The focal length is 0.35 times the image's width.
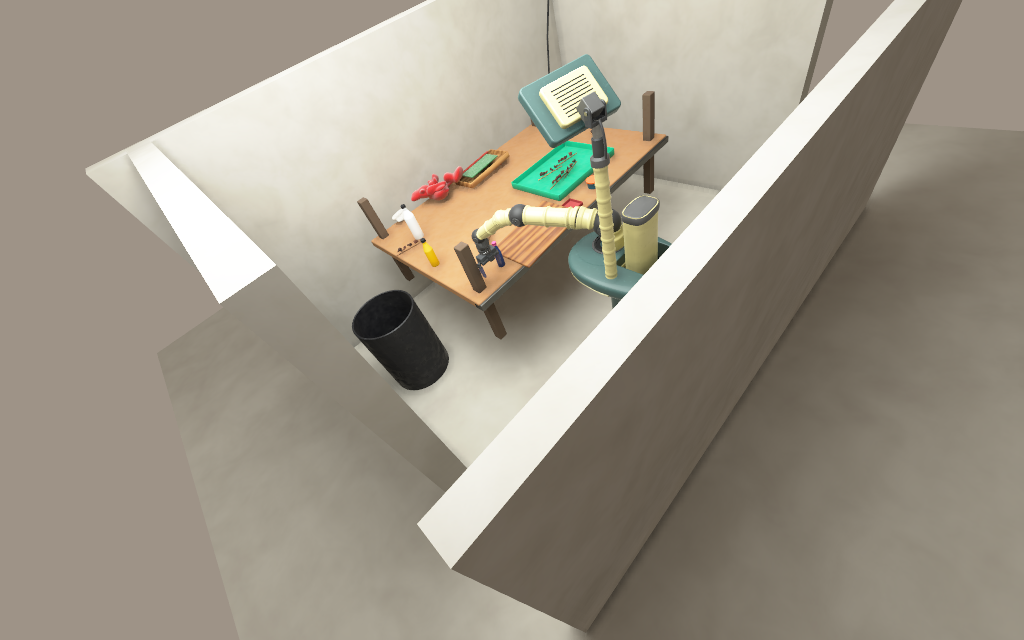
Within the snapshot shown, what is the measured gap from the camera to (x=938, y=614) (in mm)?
1468

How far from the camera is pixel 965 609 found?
1.459m

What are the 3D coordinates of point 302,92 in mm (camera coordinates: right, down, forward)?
(-1287, -1398, 2360)

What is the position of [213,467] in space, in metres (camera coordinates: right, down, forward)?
(-2.239, 1.106, 2.881)

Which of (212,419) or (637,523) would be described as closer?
(637,523)

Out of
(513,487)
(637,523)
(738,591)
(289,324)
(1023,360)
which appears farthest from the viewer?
(1023,360)

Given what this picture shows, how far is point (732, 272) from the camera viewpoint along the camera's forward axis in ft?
3.196

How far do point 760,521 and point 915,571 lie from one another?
537 millimetres

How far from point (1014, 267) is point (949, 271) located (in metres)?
0.295

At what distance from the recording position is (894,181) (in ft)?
9.692

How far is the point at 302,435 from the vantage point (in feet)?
9.372

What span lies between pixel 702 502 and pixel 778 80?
9.077 ft

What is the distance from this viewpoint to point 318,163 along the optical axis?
8.453 ft

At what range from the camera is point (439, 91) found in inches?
116.31

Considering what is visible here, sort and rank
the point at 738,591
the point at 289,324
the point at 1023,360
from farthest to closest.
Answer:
1. the point at 1023,360
2. the point at 738,591
3. the point at 289,324

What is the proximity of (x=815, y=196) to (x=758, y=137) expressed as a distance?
2032mm

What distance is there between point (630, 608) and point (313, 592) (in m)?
1.684

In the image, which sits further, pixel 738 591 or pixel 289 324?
pixel 738 591

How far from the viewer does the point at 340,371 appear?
0.956 metres

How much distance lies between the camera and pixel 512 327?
9.871ft

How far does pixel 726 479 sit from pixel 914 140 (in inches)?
135.91

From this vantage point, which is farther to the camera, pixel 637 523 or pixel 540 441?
pixel 637 523

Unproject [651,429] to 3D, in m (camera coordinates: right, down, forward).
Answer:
(0.379, 0.298, 1.045)
